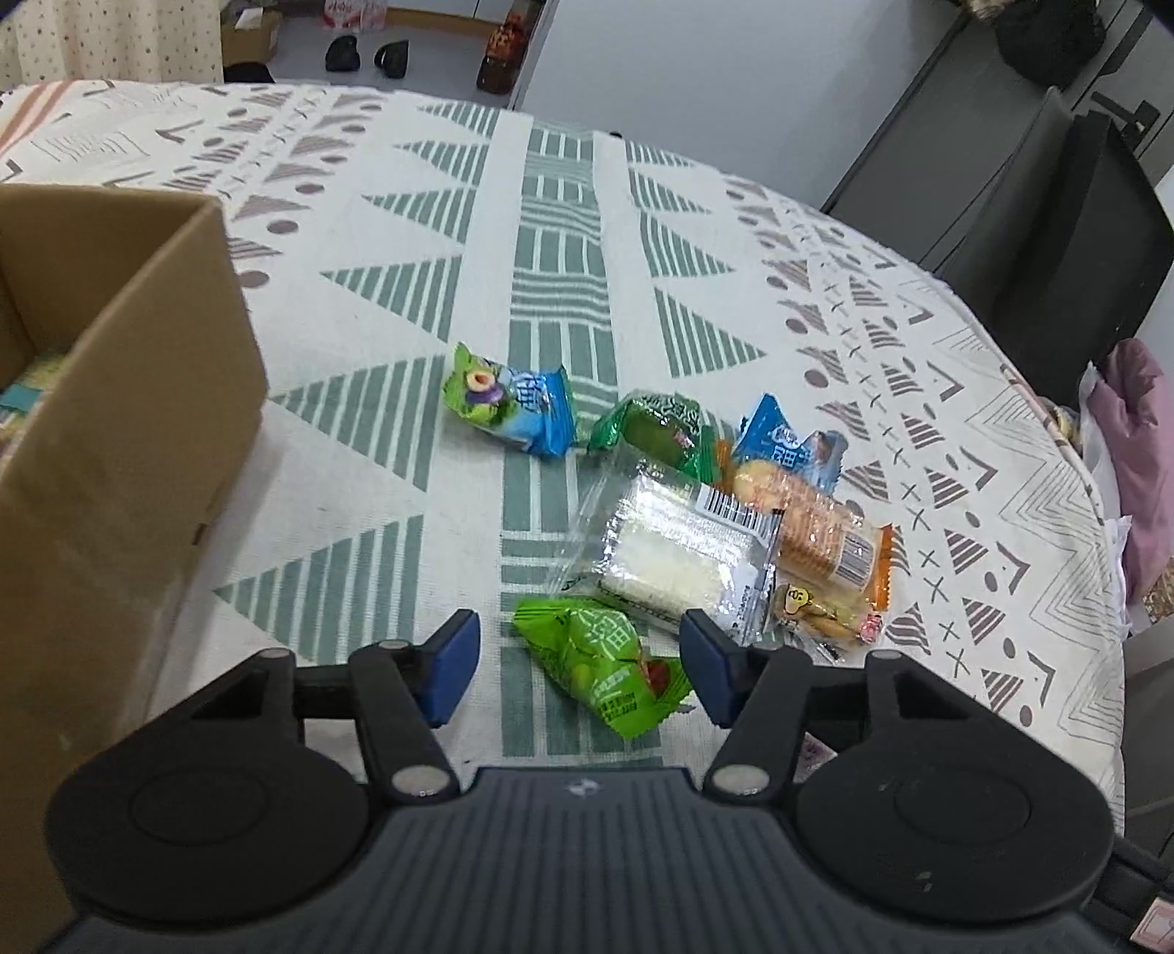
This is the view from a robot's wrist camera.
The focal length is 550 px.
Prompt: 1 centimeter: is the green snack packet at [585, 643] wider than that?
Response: Yep.

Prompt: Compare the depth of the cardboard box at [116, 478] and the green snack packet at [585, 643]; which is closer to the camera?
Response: Pretty sure it's the cardboard box.

